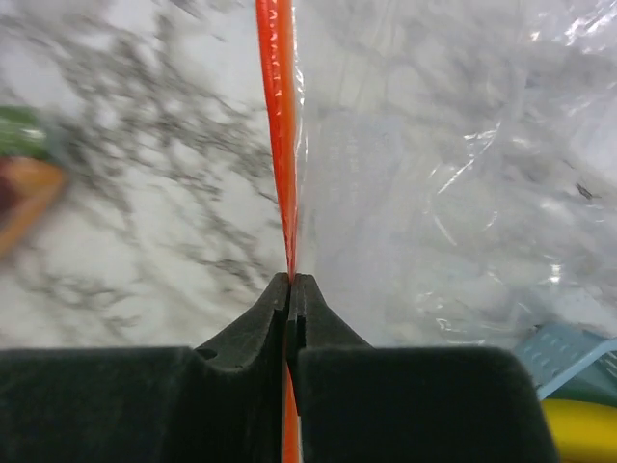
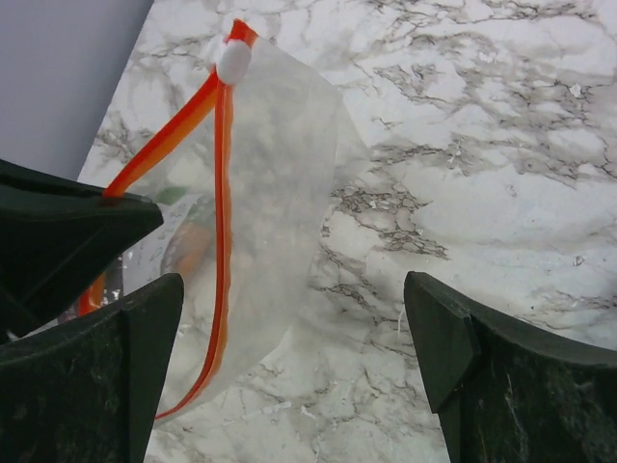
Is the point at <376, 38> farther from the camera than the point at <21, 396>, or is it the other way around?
point at <376, 38>
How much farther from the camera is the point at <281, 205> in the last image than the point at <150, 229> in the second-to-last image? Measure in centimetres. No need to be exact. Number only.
8
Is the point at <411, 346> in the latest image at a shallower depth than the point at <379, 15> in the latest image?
Yep
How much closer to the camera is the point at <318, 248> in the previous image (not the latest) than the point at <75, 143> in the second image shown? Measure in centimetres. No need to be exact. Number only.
29
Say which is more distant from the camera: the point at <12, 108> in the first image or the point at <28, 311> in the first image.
point at <28, 311> in the first image
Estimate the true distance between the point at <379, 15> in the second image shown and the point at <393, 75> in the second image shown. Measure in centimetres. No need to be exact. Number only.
8
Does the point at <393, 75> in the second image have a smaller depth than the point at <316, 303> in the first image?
Nope
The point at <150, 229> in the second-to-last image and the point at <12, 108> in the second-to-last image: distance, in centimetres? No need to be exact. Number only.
14
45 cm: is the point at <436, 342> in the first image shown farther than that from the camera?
Nope
